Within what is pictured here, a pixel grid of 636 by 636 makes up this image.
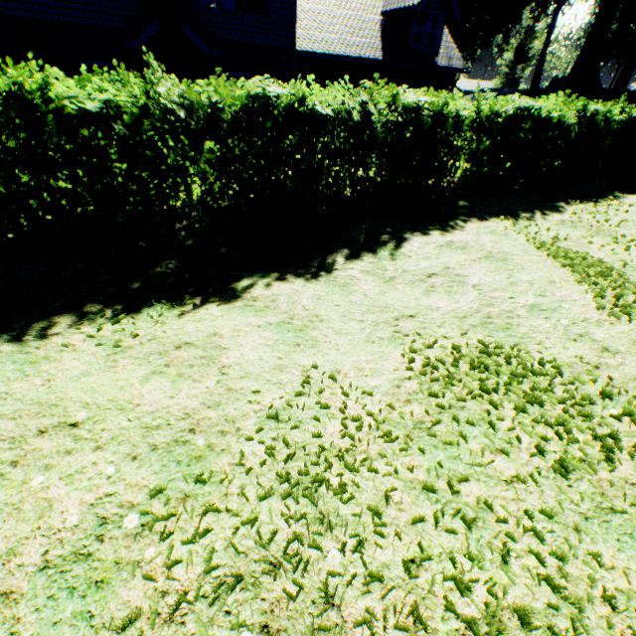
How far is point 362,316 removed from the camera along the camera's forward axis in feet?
14.6

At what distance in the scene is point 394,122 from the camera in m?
6.80

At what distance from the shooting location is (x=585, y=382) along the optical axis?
342 cm

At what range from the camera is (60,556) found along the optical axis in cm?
206

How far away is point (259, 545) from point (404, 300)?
372 cm

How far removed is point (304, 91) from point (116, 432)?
6124mm

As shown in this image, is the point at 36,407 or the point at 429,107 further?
the point at 429,107

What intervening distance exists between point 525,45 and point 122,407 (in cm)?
10295

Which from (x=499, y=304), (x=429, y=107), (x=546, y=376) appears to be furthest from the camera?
(x=429, y=107)

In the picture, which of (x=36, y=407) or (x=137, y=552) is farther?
(x=36, y=407)

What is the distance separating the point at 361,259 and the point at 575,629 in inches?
195

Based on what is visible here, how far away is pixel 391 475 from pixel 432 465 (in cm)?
39

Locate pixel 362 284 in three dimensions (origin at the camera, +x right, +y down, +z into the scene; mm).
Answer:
(722, -544, 5195)

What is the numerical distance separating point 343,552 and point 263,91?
20.9 ft

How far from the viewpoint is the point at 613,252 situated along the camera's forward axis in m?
6.61

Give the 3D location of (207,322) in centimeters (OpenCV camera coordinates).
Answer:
(-143, 6, 410)

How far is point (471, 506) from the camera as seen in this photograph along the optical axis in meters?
2.32

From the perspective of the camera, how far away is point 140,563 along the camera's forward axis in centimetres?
203

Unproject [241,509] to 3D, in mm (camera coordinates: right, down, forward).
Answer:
(-536, 1349, 2242)

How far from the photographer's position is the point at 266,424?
2.84 meters

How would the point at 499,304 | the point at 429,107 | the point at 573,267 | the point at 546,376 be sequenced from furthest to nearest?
1. the point at 429,107
2. the point at 573,267
3. the point at 499,304
4. the point at 546,376

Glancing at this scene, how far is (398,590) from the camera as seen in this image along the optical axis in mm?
1915

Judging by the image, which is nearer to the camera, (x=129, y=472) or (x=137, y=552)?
(x=137, y=552)
